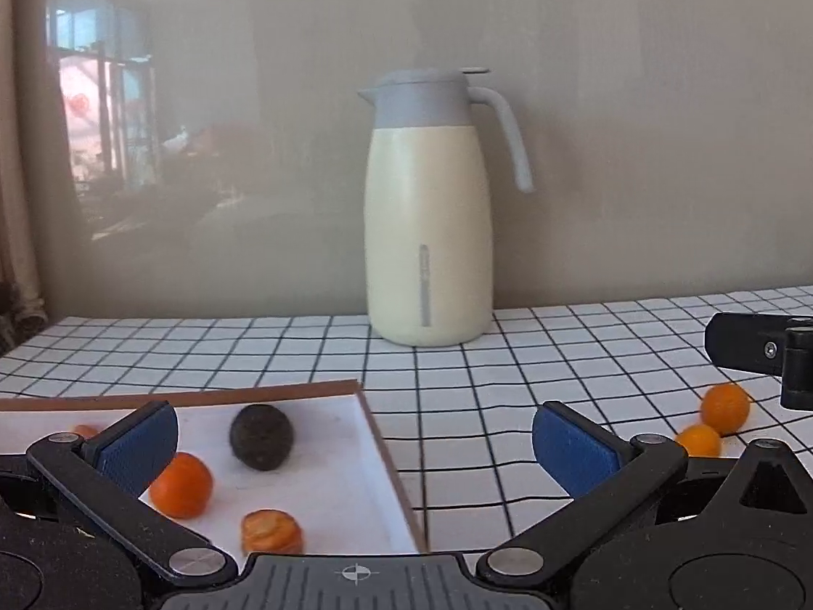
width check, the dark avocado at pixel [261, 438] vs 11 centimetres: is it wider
No.

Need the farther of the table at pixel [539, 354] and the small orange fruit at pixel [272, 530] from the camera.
table

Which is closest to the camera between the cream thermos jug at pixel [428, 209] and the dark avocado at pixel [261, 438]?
dark avocado

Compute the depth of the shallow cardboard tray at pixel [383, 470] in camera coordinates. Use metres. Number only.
0.272

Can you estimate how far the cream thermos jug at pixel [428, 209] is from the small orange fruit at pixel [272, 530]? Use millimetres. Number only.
337

